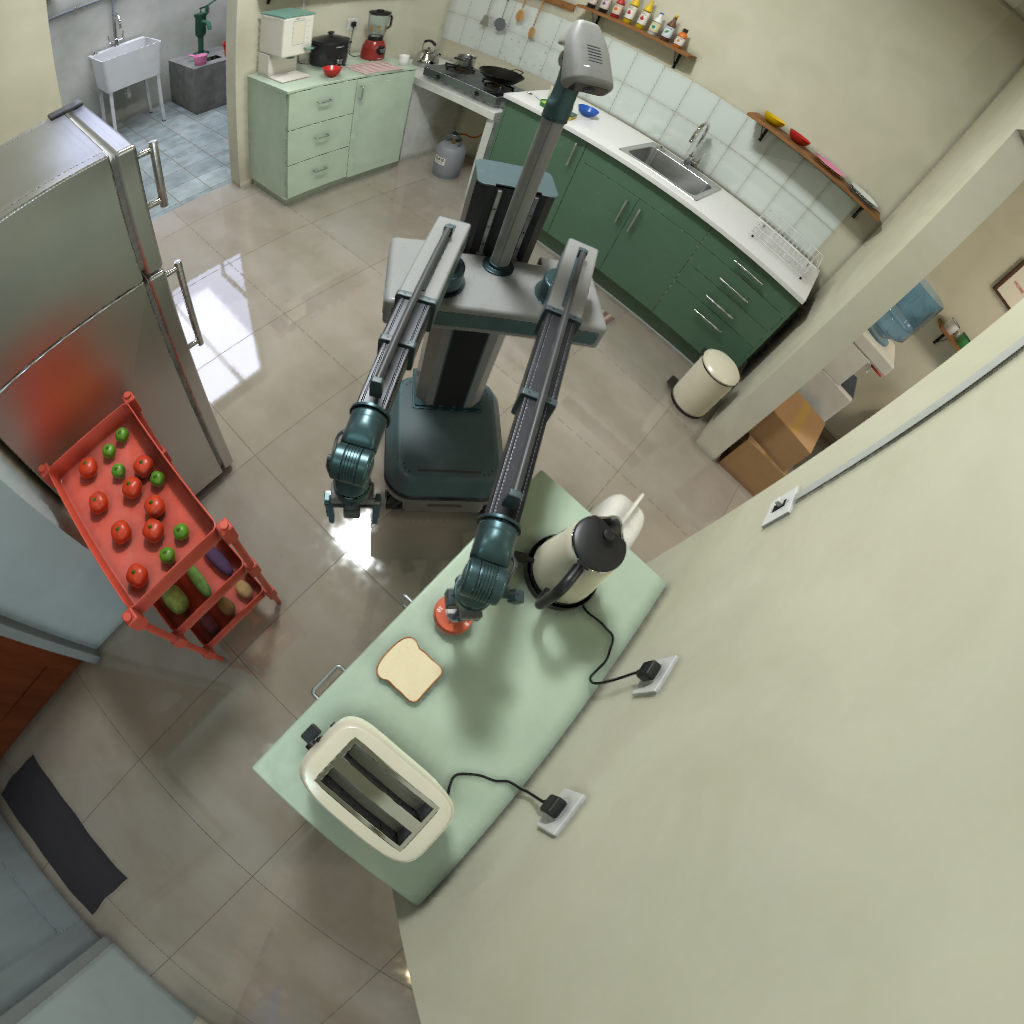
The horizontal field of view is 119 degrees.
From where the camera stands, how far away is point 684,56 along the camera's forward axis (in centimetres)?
189.5

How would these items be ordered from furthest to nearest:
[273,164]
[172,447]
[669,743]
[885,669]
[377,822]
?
1. [273,164]
2. [172,447]
3. [377,822]
4. [669,743]
5. [885,669]

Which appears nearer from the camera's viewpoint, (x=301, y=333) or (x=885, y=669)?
(x=885, y=669)

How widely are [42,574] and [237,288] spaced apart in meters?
1.888

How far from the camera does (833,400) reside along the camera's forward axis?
7.646 feet

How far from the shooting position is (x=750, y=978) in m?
0.219

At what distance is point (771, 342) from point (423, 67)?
3.165 meters

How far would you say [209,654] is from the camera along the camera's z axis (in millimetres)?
1388

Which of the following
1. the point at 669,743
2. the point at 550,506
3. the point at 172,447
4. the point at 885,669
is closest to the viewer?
the point at 885,669

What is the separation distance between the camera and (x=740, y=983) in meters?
0.221

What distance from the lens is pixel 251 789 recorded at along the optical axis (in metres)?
1.412

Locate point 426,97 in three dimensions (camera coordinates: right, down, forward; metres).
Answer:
(-0.621, -3.009, 2.658)

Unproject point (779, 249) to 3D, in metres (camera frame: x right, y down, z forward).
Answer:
(1.531, -1.503, 2.260)

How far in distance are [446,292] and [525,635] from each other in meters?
0.843

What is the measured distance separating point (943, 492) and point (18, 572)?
1.917 m

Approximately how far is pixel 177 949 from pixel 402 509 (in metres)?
2.103

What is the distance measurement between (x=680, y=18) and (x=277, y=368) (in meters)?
3.043

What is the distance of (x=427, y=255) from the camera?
979 mm

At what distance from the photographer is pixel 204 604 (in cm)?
118.8

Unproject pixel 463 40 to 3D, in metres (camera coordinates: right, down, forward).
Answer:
(-0.365, -3.552, 2.497)

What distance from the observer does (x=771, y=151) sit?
2.044 metres

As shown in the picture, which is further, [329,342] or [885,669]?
[329,342]
